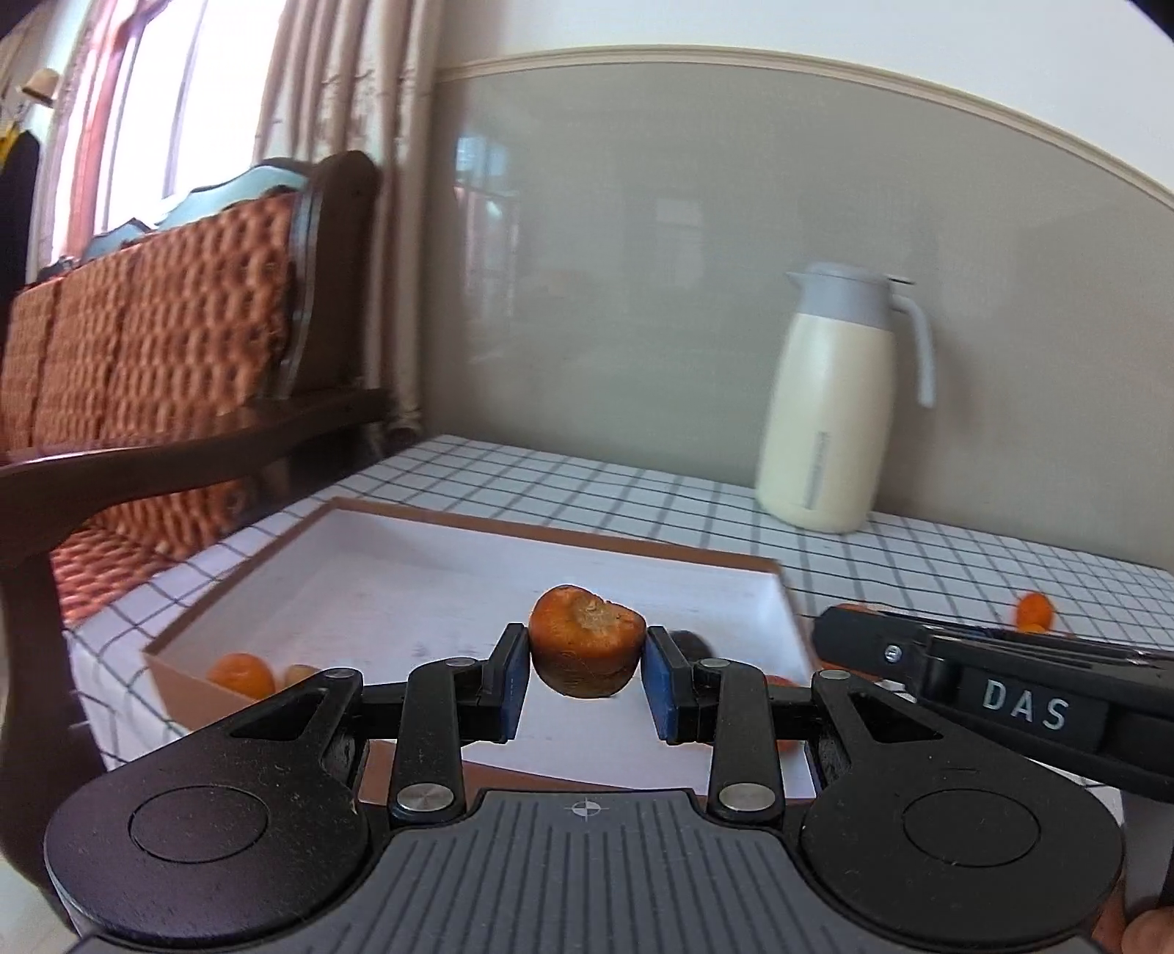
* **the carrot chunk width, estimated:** 0.031 meters
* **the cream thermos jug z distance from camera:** 0.488 meters
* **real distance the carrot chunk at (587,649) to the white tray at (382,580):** 0.277 meters
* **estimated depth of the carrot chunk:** 0.136 meters
